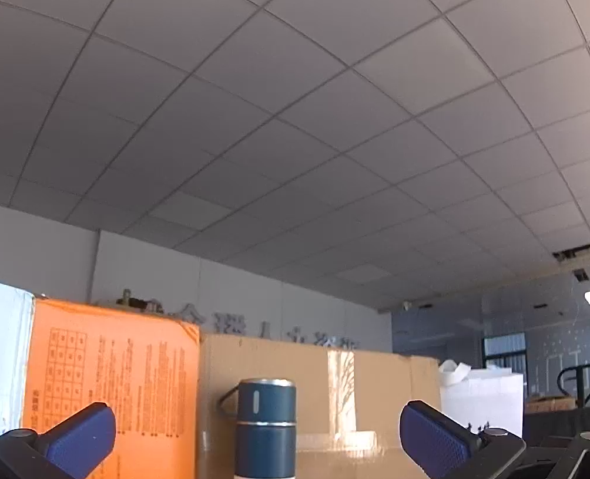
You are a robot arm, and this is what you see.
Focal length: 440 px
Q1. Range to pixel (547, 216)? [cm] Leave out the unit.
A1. 368

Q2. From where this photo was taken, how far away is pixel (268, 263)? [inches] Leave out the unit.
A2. 196

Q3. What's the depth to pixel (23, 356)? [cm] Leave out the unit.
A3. 33

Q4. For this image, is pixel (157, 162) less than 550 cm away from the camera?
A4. Yes.

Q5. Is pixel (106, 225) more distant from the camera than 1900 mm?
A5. Yes.

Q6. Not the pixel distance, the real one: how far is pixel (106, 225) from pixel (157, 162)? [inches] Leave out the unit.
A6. 52

